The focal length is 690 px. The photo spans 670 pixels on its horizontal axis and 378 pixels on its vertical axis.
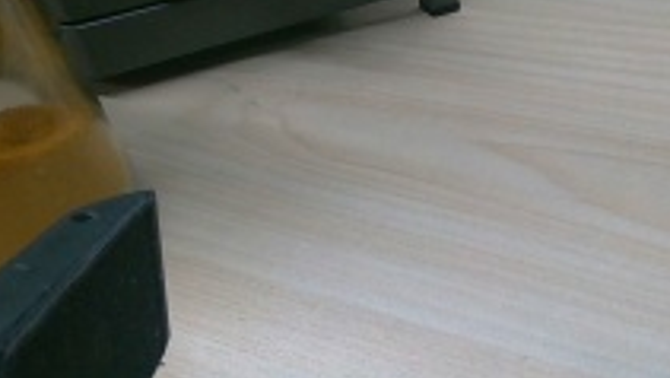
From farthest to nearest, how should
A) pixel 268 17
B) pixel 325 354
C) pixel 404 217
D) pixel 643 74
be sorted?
pixel 268 17 > pixel 643 74 > pixel 404 217 > pixel 325 354

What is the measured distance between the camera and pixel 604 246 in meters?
0.164

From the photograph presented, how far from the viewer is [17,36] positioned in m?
0.147

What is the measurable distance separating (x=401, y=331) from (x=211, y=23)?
135 millimetres

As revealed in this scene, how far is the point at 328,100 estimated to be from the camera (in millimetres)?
231

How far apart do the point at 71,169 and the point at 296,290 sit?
5.9 centimetres

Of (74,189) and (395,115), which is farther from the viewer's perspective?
(395,115)

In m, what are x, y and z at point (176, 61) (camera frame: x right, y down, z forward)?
(-0.060, -0.049, 0.268)

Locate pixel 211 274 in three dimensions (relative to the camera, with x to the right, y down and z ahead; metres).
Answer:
(-0.030, 0.021, 0.175)

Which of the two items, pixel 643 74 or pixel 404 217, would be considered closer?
pixel 404 217

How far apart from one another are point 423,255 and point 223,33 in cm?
11.8

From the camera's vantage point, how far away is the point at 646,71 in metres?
0.218

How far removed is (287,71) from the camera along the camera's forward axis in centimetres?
25.0

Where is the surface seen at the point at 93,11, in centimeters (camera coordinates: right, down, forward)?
(-7.6, -5.7, 22.4)

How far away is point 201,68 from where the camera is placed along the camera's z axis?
0.260 meters

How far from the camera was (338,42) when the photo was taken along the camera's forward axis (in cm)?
26.2

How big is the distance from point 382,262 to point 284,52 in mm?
119

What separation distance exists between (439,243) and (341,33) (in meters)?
0.124

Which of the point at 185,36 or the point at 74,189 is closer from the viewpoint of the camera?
the point at 74,189

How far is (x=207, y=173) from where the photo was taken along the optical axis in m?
0.209

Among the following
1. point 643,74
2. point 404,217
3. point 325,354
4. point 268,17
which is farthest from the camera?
point 268,17

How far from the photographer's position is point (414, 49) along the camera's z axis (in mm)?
250

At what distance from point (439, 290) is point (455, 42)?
4.72 inches
